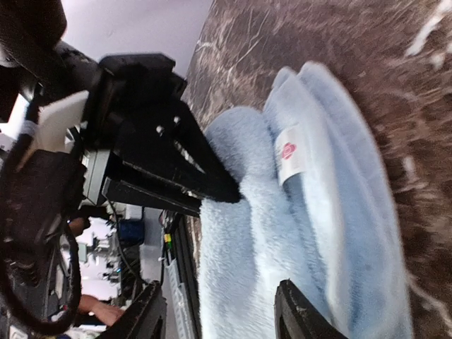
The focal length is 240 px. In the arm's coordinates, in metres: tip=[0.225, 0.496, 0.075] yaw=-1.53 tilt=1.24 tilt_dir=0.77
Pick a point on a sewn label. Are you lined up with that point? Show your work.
Sewn label: pixel (289, 146)
Where the gripper would land if it went straight down: (220, 293)
Gap right in the picture ≈ 0.012 m
Gap up in the picture ≈ 0.070 m
Picture right, in the arm's axes = (cos(yaw), sin(yaw)) = (cos(-1.53), sin(-1.53)) = (0.041, -0.999)
Picture up, in the arm's axes = (-sin(yaw), cos(yaw)) = (0.999, 0.041)
Move = gap right · picture right + gap up · picture up = 0.012 · (0.041, -0.999) + 0.070 · (0.999, 0.041) = (0.070, -0.009) m
Target = tip + move = (0.225, 0.496) + (0.070, -0.009) = (0.295, 0.487) m
Length of the move = √(0.070² + (-0.009)²) = 0.071 m
Lined up (within 0.02 m)? 0.071 ≥ 0.02, so no
